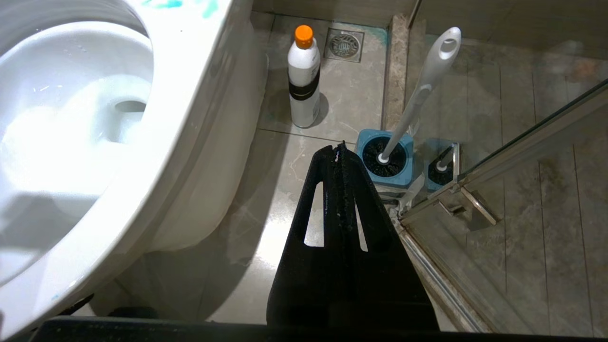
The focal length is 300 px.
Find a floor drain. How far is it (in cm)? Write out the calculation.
Pixel: (344, 44)
Endpoints: (326, 42), (362, 47)
Size in the image = sqrt((362 - 326)^2 + (47 - 42)^2) = 36 px
Real size: about 10.0 cm
Depth = focal length * real size / size in the image = 300 * 10.0 / 36 = 83.3 cm
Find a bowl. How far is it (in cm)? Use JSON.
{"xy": [190, 94], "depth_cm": 32.1}
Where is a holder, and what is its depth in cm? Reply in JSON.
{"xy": [385, 158], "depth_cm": 56.2}
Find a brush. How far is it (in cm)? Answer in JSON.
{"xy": [422, 90], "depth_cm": 34.8}
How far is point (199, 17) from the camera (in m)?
0.349
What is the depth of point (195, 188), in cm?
51.8
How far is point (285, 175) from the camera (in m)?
0.711
